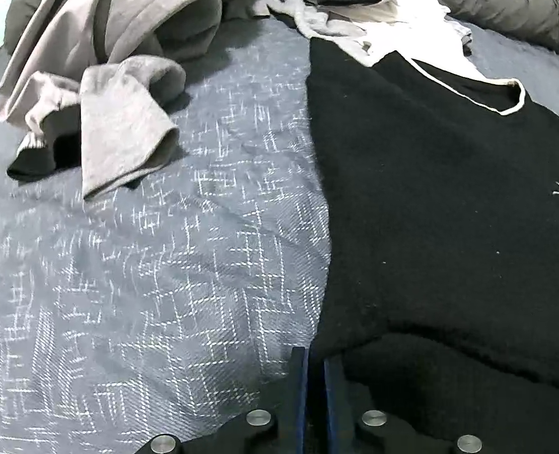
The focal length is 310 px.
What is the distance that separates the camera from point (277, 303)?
12.7 centimetres

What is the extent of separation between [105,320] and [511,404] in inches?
7.17

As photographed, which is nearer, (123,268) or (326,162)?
(123,268)

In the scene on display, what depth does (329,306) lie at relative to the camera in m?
0.12

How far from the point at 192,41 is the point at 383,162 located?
9.26 inches

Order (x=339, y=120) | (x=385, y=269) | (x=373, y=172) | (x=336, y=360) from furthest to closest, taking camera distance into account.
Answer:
1. (x=339, y=120)
2. (x=373, y=172)
3. (x=385, y=269)
4. (x=336, y=360)

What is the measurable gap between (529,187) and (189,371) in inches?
9.44

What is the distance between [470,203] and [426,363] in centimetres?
9.9

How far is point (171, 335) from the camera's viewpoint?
114 mm

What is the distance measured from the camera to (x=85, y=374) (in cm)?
10.2

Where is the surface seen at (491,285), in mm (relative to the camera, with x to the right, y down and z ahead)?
(100, 25, 121)

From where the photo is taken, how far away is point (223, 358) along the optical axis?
0.364ft

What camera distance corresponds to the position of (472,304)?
0.373 ft

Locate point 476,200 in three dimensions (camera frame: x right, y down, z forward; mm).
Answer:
(113, -19, 154)

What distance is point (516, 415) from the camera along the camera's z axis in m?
0.09

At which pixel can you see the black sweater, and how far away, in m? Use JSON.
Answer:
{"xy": [463, 212], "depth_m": 0.148}

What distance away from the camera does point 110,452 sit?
85mm

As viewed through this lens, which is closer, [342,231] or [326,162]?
[342,231]
